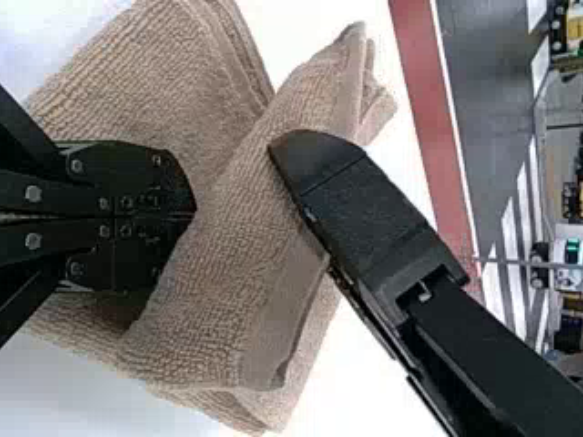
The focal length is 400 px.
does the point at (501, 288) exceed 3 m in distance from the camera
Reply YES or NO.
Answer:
YES.
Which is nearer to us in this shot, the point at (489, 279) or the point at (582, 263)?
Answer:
The point at (489, 279).
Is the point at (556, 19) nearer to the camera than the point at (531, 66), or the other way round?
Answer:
The point at (531, 66).
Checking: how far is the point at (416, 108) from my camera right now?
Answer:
Approximately 2.36 m.
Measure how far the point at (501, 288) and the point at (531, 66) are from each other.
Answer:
Approximately 3.54 m.
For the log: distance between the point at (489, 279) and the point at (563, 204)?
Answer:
Approximately 5.71 m.
